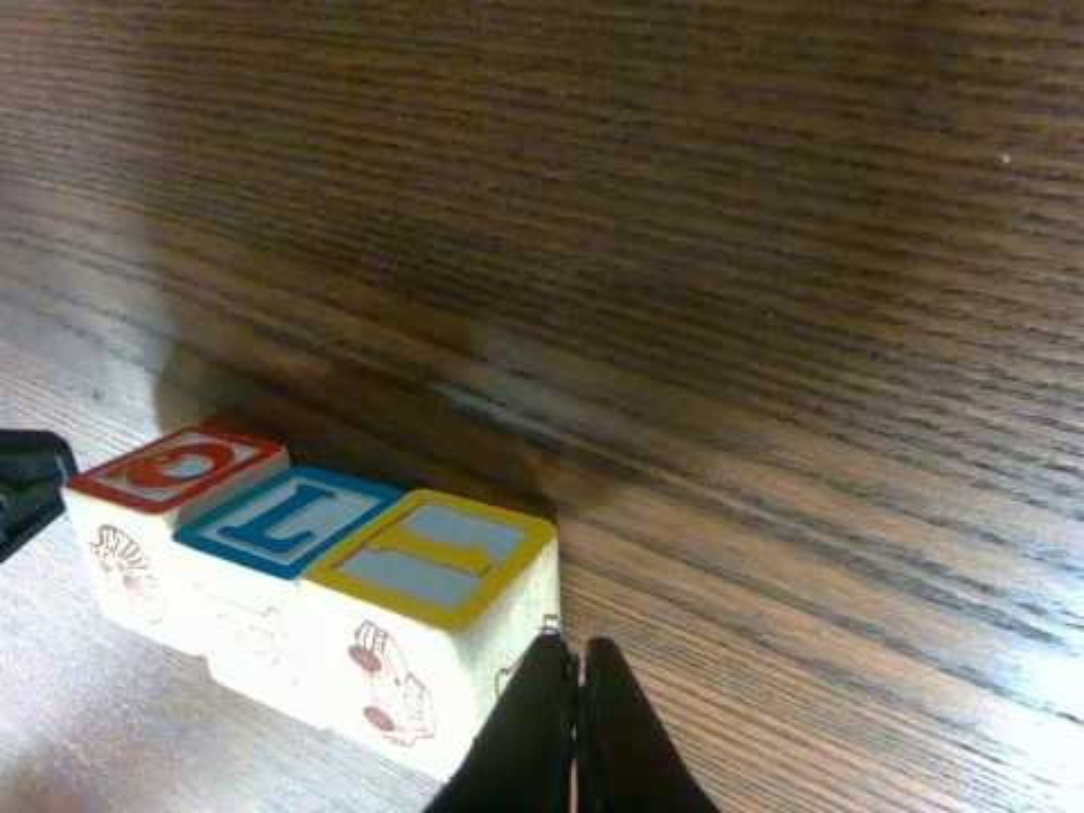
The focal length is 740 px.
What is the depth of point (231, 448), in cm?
14.6
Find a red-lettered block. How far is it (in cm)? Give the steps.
Position in the image: (154, 488)
Edges: (109, 618), (200, 426)
Apparent span = √((200 - 109)² + (618 - 426)²) = 212 px
True span ≈ 4.1 cm
Distance = focal length × true span / apparent span = 740 × 4.1 / 212 = 14.3 cm
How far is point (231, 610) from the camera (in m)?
0.121
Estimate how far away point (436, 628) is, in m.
0.098
